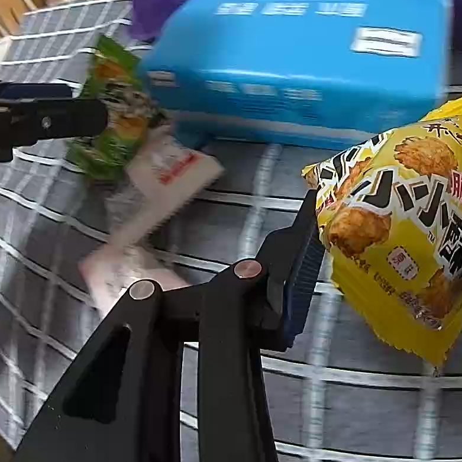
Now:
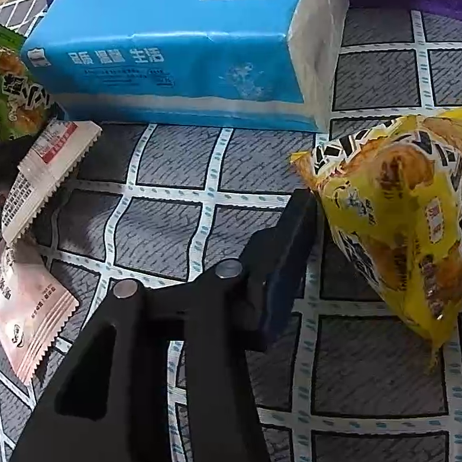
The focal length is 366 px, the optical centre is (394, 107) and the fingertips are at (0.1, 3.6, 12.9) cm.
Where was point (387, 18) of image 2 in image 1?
out of view
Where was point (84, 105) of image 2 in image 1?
[201, 121]
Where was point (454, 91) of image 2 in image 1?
out of view
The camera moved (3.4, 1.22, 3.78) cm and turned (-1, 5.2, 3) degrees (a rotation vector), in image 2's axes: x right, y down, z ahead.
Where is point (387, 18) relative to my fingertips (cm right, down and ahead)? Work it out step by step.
Match in image 1: out of view, so can't triangulate
Depth by eye ≈ 18.8 cm
Right of the camera = (x − centre x) × depth / focal length = (387 − 394) × 18.8 / 366 = -0.4 cm
Down from the camera = (y − centre y) × depth / focal length = (18 − 107) × 18.8 / 366 = -4.6 cm
Offset = (right, down, depth) − fingertips = (-0.4, -4.6, 18.8) − (0.1, 3.6, 12.9) = (-0.5, -8.2, 5.9) cm
Is that point where the fingertips would close? no
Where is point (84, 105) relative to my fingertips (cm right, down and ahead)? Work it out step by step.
Match in image 1: (201, 121)
Lens distortion: too large to triangulate
Depth by eye ≈ 13.4 cm
Right of the camera ≈ -15.6 cm
Down from the camera ≈ -0.1 cm
Offset = (right, down, depth) − fingertips = (-15.6, -0.1, 13.4) − (0.1, 3.6, 12.9) = (-15.7, -3.7, 0.5) cm
Is that point where the fingertips would close? no
